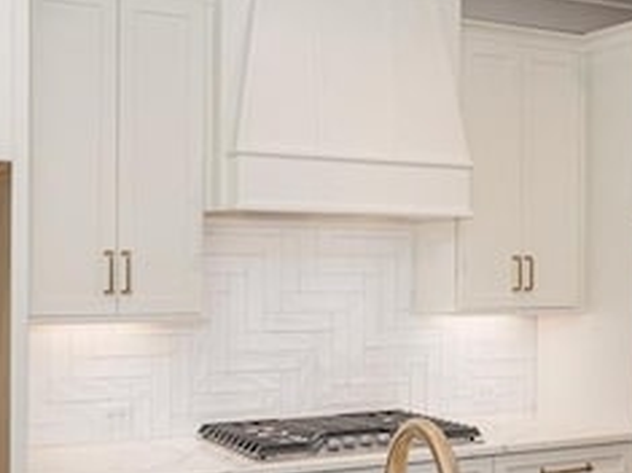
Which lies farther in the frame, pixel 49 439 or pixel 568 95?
pixel 568 95

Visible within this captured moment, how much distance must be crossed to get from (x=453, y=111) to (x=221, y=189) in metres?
0.87

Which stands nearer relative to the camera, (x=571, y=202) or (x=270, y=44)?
(x=270, y=44)

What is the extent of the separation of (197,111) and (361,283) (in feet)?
3.21

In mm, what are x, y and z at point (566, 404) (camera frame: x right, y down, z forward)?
(962, 650, 3868)

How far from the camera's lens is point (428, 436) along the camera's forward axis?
1.26 meters

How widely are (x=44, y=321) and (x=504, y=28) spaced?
6.34 ft

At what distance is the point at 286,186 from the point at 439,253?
81cm

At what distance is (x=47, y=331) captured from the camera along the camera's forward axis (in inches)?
122

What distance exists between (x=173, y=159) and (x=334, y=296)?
90 centimetres

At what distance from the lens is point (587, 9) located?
4.14 m

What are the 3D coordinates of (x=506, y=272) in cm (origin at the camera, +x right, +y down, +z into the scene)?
(69, 13, 362)

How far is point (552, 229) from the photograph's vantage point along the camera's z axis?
371 centimetres

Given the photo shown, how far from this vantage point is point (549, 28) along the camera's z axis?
405cm

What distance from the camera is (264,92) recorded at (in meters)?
3.05

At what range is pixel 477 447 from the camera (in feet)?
10.6

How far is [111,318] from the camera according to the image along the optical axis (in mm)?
2891

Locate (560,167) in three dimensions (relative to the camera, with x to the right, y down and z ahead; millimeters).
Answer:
(902, -252, 3731)

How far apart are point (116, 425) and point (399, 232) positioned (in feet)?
4.15

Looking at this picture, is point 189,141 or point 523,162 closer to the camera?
point 189,141

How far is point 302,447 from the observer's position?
9.75 ft
